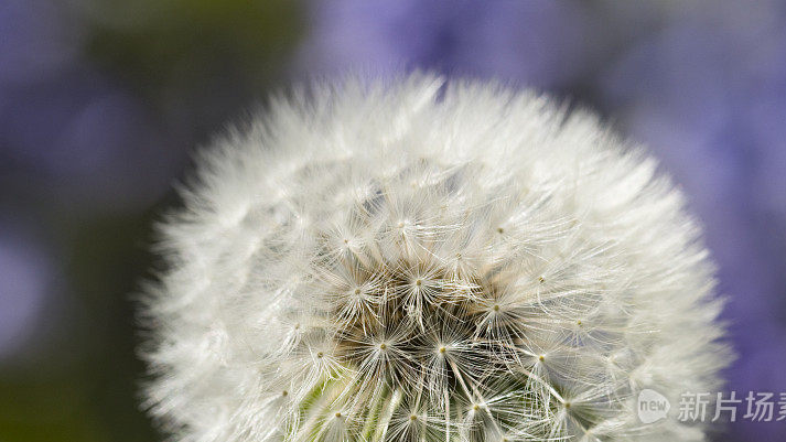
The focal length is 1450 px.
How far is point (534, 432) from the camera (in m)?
0.109
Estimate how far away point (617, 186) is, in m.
0.115
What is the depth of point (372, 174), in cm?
11.4
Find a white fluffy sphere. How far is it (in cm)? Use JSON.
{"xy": [426, 319], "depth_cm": 11.1}
